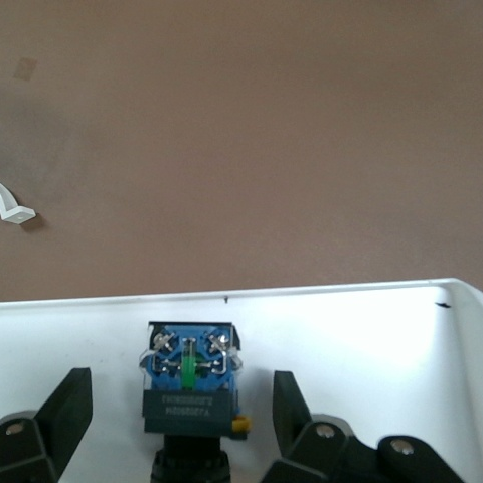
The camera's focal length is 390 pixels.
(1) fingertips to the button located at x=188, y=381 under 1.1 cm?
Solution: no
